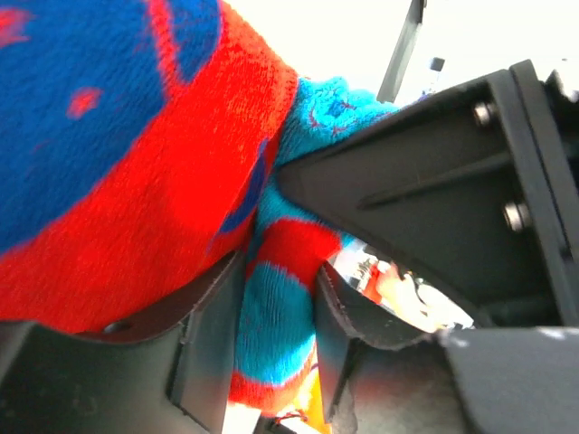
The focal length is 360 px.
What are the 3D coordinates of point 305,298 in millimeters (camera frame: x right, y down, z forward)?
(6, 28, 130)

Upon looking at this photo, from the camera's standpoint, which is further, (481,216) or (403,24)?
(403,24)

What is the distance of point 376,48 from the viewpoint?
26.2cm

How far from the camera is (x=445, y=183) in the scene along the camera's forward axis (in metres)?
0.104

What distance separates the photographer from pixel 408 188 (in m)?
0.110

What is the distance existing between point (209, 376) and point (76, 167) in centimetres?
6.3

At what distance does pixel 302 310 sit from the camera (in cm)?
13.0

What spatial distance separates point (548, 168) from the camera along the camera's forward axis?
3.29 inches

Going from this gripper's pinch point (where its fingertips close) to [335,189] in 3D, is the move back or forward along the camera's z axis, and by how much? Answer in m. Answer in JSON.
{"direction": "back", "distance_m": 0.025}

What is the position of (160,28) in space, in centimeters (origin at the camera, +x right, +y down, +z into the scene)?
(-2.3, -3.5, 6.4)

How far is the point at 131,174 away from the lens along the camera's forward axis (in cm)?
7.5

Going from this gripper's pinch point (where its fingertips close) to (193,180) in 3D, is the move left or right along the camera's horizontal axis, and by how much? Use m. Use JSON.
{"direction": "left", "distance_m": 0.020}

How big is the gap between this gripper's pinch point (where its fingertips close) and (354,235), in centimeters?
4.0

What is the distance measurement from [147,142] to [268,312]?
0.078 metres

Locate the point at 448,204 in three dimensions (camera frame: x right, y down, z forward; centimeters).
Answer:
(4.9, -0.5, 10.7)

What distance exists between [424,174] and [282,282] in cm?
6.1

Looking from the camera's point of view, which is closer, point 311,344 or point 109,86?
point 109,86

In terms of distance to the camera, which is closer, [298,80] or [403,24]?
[298,80]

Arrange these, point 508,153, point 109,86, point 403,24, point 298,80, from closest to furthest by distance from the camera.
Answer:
1. point 109,86
2. point 508,153
3. point 298,80
4. point 403,24

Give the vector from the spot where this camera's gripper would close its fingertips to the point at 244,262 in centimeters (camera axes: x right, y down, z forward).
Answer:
(-1.2, -0.1, -0.8)

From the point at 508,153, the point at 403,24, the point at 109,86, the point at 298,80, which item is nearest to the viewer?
the point at 109,86

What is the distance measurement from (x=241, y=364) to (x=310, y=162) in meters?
0.079

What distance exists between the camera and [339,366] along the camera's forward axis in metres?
0.071

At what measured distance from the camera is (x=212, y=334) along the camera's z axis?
97 mm

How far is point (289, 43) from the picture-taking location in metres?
0.135

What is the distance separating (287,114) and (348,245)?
5.4 cm

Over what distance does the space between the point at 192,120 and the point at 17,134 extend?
3.7 centimetres
